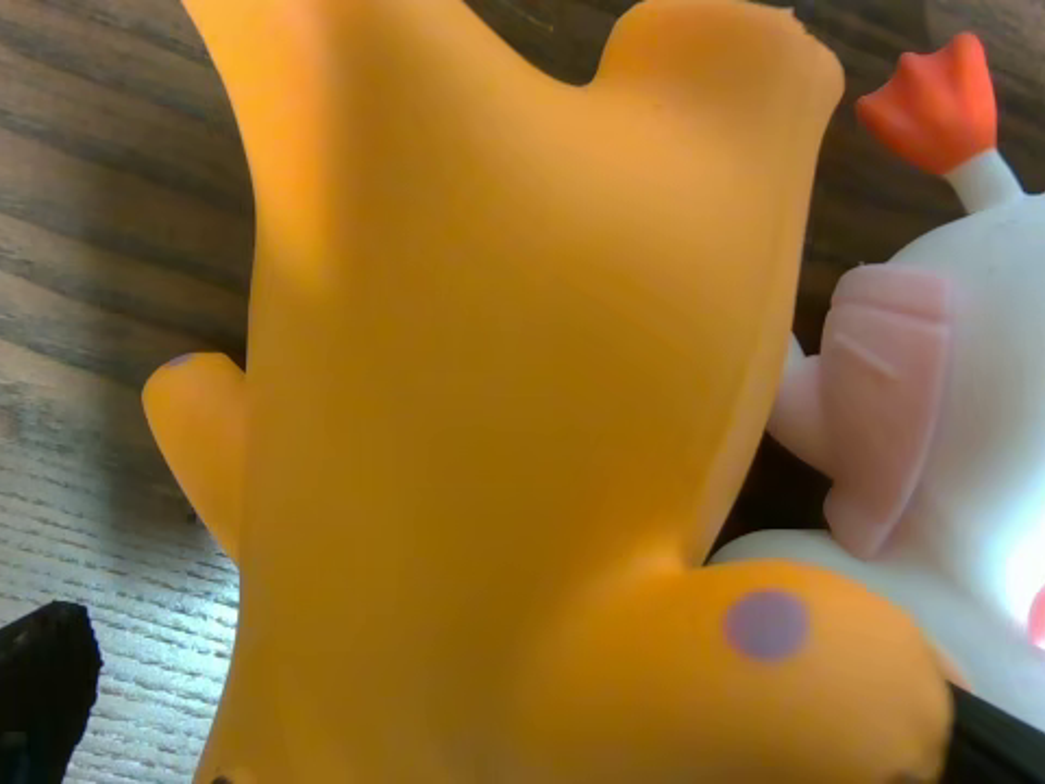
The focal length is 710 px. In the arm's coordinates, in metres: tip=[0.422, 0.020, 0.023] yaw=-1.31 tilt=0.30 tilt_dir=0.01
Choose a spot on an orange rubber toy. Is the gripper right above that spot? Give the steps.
Orange rubber toy: pixel (460, 467)
Going straight down, the gripper lands at: (412, 644)
Gap right in the picture ≈ 0.004 m
Gap up in the picture ≈ 0.030 m
Picture right, in the arm's axes = (cos(yaw), sin(yaw)) = (cos(-1.31), sin(-1.31)) = (0.258, -0.966)
Picture up, in the arm's axes = (-sin(yaw), cos(yaw)) = (0.966, 0.258)
Move = gap right * picture right + gap up * picture up = 0.004 * (0.258, -0.966) + 0.030 * (0.966, 0.258) = (0.030, 0.004) m
Target = tip + move = (0.422, 0.020) + (0.030, 0.004) = (0.452, 0.024) m
Distance to move = sqrt(0.030^2 + 0.004^2) = 0.030 m
Lined up (within 0.02 m)? 0.030 >= 0.02, so no
